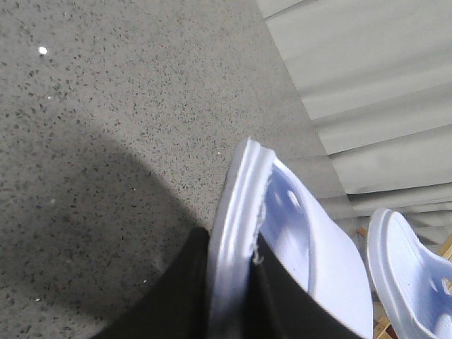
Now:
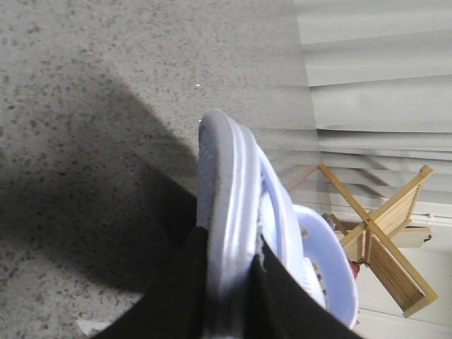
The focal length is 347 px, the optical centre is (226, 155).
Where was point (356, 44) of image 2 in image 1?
[359, 112]
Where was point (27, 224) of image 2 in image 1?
[118, 236]
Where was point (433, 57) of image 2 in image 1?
[430, 111]
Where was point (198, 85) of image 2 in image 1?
[220, 153]
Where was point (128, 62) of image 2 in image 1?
[170, 139]
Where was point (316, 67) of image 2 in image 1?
[329, 136]
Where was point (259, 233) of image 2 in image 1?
moved
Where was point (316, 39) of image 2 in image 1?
[323, 114]
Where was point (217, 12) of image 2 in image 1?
[229, 102]
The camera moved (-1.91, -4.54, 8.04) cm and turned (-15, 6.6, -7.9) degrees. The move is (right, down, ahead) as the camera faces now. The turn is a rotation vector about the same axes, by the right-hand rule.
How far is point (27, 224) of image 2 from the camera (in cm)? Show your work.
In image 1: (118, 236)
Lens distortion: small
With the camera's turn undone = (118, 236) rotated by (15, -6.6, 7.9) degrees = (71, 127)
Shift in y = 127 − 224 = -97 px
Pixels from centre = 127 − 155 = -28 px
Depth = (focal length × move down − pixels from centre × move ahead) / shift = (347 × (-4.54) − (-28) × 8.04) / (-97) = (-1575.38 − (-225.12)) / (-97) = -1350.26 / (-97) = 13.9 cm
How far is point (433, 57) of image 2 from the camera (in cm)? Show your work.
In image 1: (430, 111)
Lens distortion: small
With the camera's turn undone = (430, 111) rotated by (15, -6.6, 7.9) degrees = (399, 46)
Shift in x = 399 − 433 = -34 px
Pixels from centre = 399 − 226 = 173 px
Depth = (focal length × move right − pixels from centre × move ahead) / shift = (347 × (-1.91) − 173 × 8.04) / (-34) = (-662.77 − 1390.92) / (-34) = -2053.69 / (-34) = 60.4 cm
